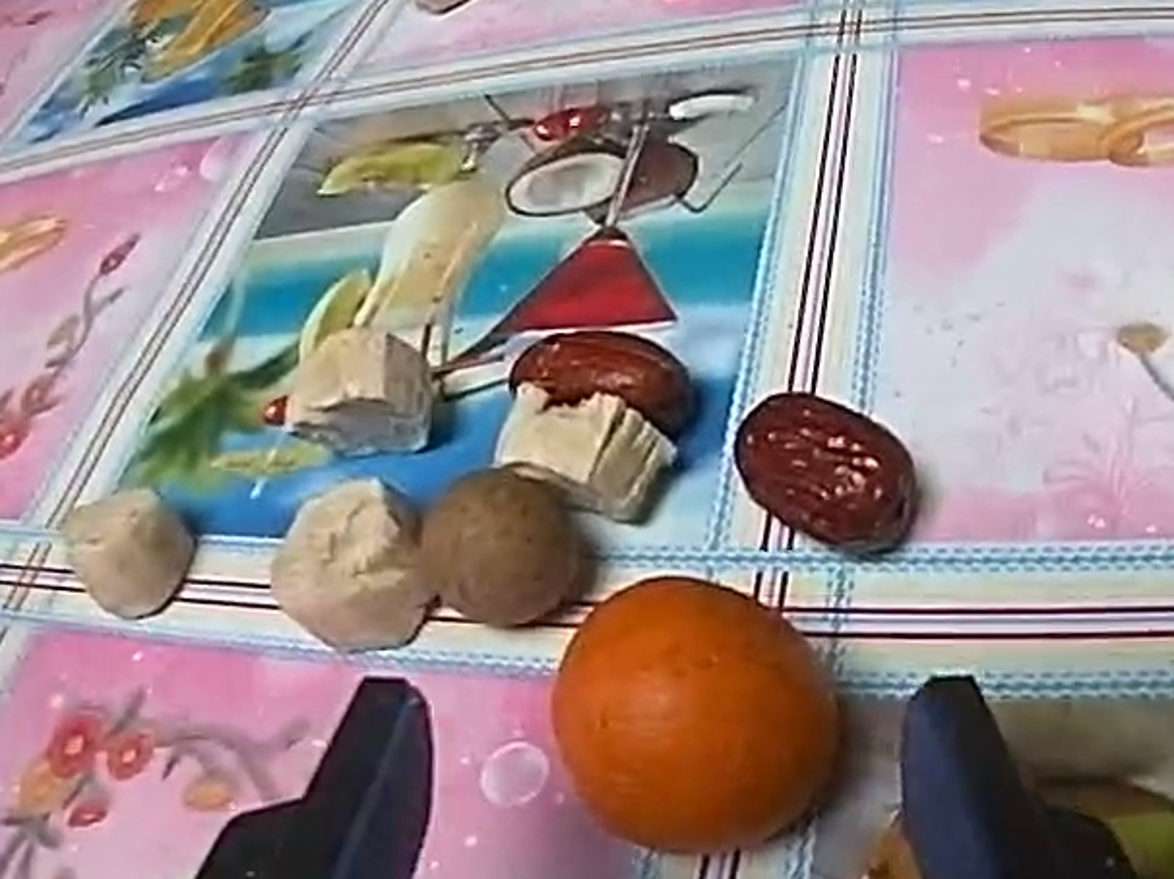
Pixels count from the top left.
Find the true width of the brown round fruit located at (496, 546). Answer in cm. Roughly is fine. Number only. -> 2
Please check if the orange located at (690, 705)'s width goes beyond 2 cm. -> yes
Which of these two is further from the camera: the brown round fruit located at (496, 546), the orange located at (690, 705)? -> brown round fruit
